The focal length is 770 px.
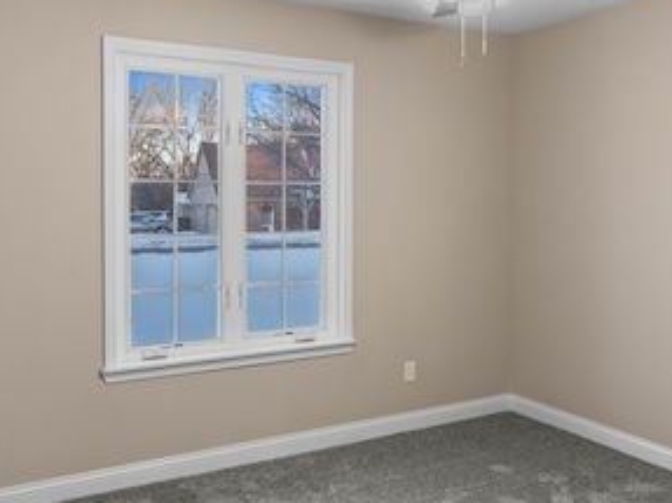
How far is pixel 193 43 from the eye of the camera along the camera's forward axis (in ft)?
12.8

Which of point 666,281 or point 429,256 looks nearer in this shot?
point 666,281

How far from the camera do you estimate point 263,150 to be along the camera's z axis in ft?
13.8

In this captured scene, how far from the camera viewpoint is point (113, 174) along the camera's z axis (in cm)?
375

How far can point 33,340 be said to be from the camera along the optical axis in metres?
3.62

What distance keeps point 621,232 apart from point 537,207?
0.67 m

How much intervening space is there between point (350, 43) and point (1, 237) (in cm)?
207

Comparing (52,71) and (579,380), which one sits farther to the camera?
(579,380)

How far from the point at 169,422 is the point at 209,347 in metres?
0.42

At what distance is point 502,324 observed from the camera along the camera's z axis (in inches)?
196

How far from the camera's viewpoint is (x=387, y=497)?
3.64 meters

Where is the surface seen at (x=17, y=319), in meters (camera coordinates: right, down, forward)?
(-1.42, 0.30, 3.58)

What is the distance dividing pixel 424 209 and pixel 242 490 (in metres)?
1.91

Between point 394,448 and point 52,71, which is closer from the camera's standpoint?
point 52,71

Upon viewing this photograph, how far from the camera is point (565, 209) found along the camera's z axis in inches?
178

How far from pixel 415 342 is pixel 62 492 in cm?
206

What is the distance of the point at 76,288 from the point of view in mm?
3702

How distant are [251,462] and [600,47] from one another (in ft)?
9.69

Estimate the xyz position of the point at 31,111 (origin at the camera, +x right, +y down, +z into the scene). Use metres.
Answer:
(-1.36, -0.64, 3.55)

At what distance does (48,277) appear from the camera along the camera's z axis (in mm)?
3638

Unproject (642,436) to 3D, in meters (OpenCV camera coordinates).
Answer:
(1.65, 0.99, 4.08)
